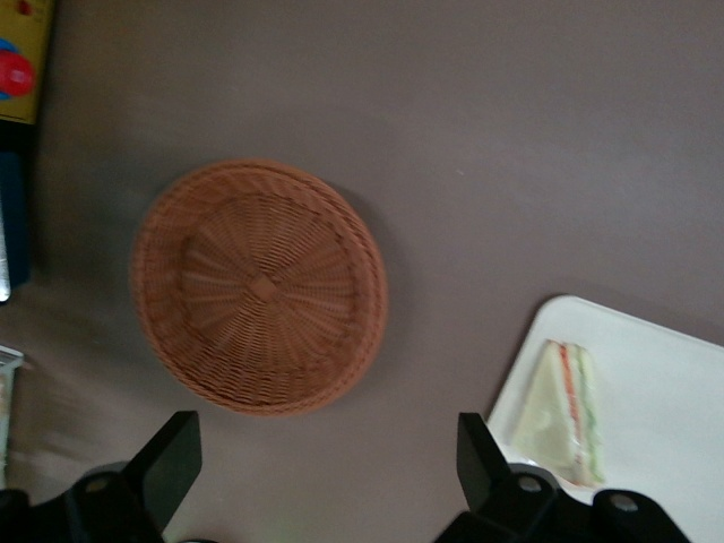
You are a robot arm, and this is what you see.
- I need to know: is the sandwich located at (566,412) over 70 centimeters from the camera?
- no
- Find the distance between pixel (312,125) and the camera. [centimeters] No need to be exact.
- about 48 centimeters
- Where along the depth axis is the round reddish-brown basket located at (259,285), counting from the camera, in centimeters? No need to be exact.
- about 52 centimeters
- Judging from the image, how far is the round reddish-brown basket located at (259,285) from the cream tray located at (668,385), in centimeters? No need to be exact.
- about 48 centimeters
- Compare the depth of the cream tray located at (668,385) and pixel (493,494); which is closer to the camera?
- pixel (493,494)
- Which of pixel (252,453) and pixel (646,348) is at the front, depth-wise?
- pixel (646,348)
